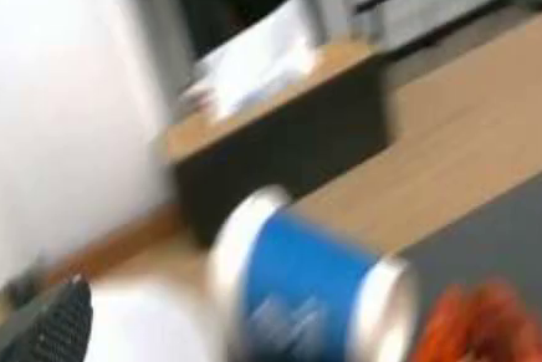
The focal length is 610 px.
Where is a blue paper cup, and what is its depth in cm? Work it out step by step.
Position in the image: (306, 299)
Opposite edges: (214, 245), (405, 356)
Span in the image = sqrt((405 - 214)**2 + (356 - 245)**2) = 221 px
Real span ~ 13.7 cm
Depth = focal length * real span / span in the image = 610 * 13.7 / 221 = 37.8 cm
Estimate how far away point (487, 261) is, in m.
0.454
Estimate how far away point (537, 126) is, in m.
0.570
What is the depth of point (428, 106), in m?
0.669
